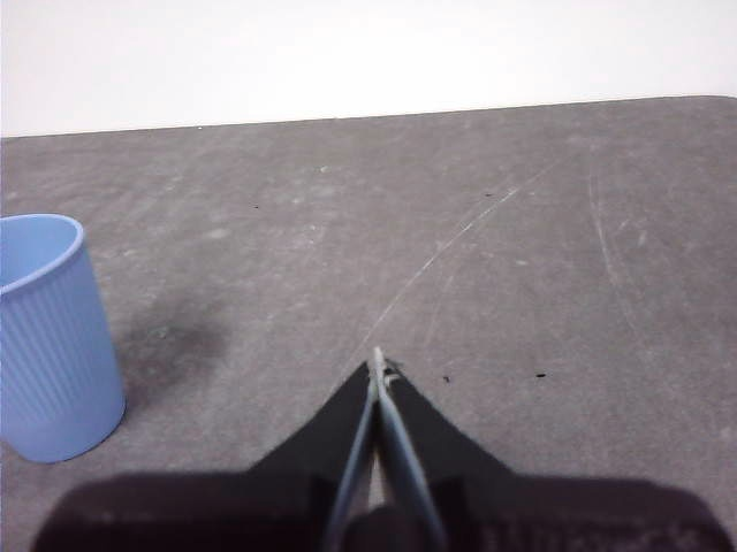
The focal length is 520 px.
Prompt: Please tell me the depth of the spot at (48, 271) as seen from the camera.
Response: approximately 21.7 cm

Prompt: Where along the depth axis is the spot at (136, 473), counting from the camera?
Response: approximately 25.7 cm

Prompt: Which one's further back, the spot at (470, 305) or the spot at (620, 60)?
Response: the spot at (620, 60)

